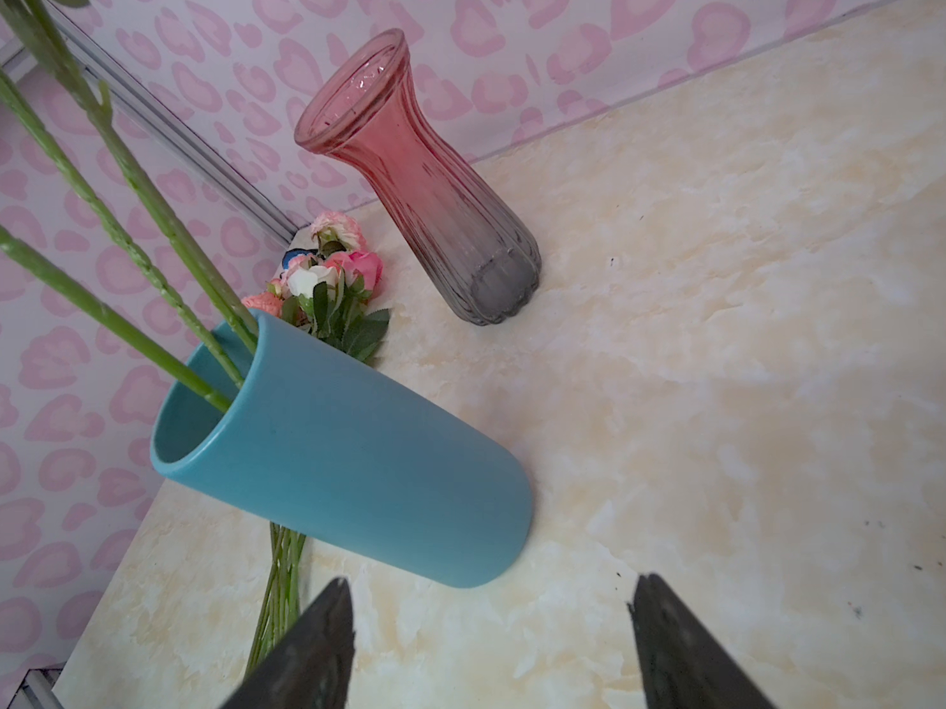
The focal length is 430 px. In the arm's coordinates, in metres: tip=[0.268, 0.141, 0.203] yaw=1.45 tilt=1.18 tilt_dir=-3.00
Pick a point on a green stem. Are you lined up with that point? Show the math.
Green stem: at (20, 5)
Going straight down, the gripper lands at: (677, 652)
Gap right in the picture ~ -0.084 m
Gap up in the picture ~ 0.139 m
Picture right, in the arm's axes = (cos(yaw), sin(yaw)) = (cos(1.45), sin(1.45)) = (0.121, 0.993)
Picture up, in the arm's axes = (-sin(yaw), cos(yaw)) = (-0.993, 0.121)
Move = gap right * picture right + gap up * picture up = -0.084 * (0.121, 0.993) + 0.139 * (-0.993, 0.121) = (-0.148, -0.067) m
Goal = tip + move = (0.268, 0.141) + (-0.148, -0.067) = (0.120, 0.074) m
Length of the move = sqrt((-0.148)**2 + (-0.067)**2) = 0.162 m
Lined up (within 0.02 m)? 0.162 >= 0.02, so no
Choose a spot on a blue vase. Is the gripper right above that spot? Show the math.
Blue vase: at (330, 451)
Going straight down, the gripper lands at: (677, 652)
Gap right in the picture ~ -0.090 m
Gap up in the picture ~ 0.063 m
Picture right, in the arm's axes = (cos(yaw), sin(yaw)) = (cos(1.45), sin(1.45)) = (0.121, 0.993)
Picture up, in the arm's axes = (-sin(yaw), cos(yaw)) = (-0.993, 0.121)
Move = gap right * picture right + gap up * picture up = -0.090 * (0.121, 0.993) + 0.063 * (-0.993, 0.121) = (-0.073, -0.082) m
Goal = tip + move = (0.268, 0.141) + (-0.073, -0.082) = (0.195, 0.059) m
Length of the move = sqrt((-0.073)**2 + (-0.082)**2) = 0.110 m
Lined up (within 0.02 m)? 0.110 >= 0.02, so no
